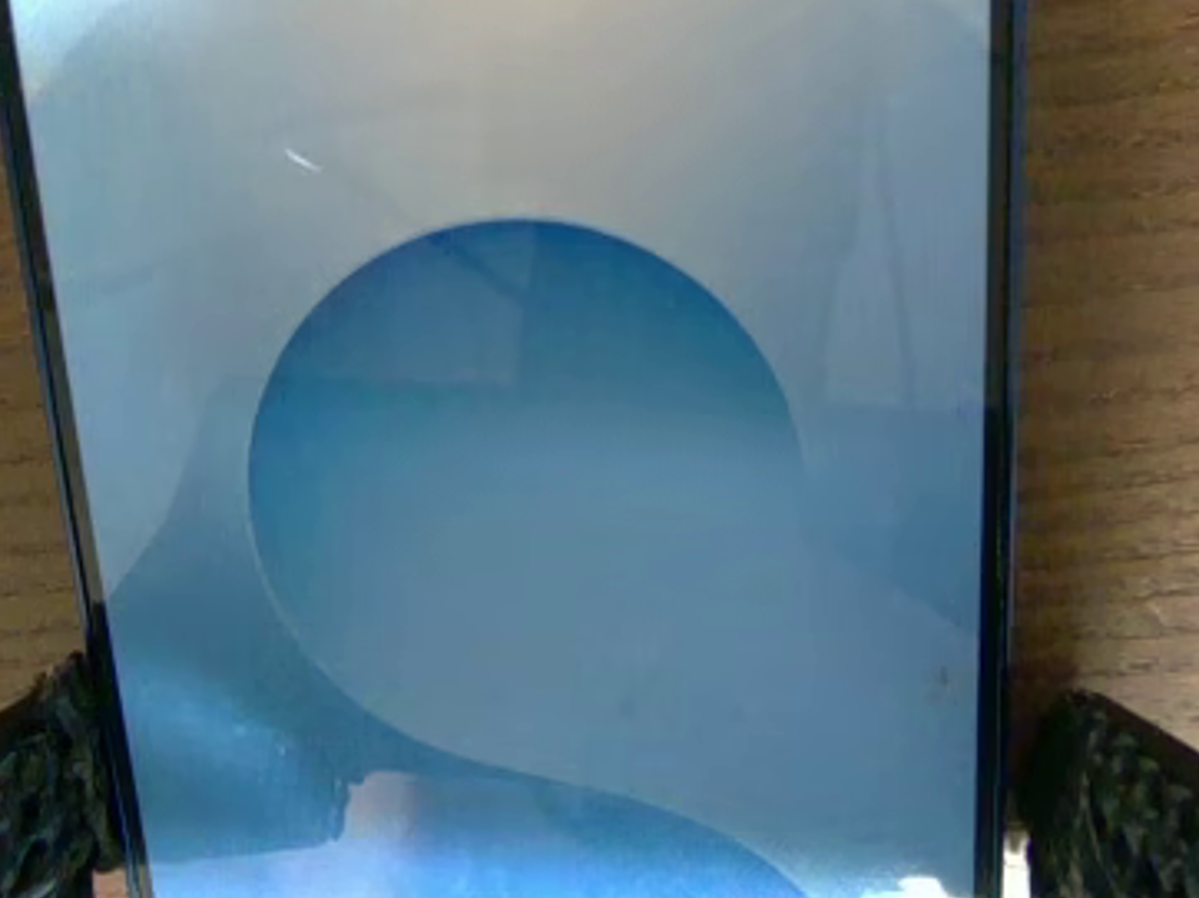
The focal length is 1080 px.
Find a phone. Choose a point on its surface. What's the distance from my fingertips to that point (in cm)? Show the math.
Where the fingertips would meet: at (573, 756), depth ≈ 9.5 cm
Phone: at (515, 104), depth ≈ 7.6 cm
Ahead = object depth − fingertip depth = 7.6 − 9.5 = -1.9 cm
Right of the fingertips ≈ -0.4 cm
Down from the fingertips ≈ -5.3 cm
Distance = √(ahead² + right² + down²) = √((-1.9)² + (-0.4)² + (-5.3)²) = 5.6 cm
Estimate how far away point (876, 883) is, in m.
0.090
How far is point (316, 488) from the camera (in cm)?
8.4
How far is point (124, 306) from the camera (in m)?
0.081
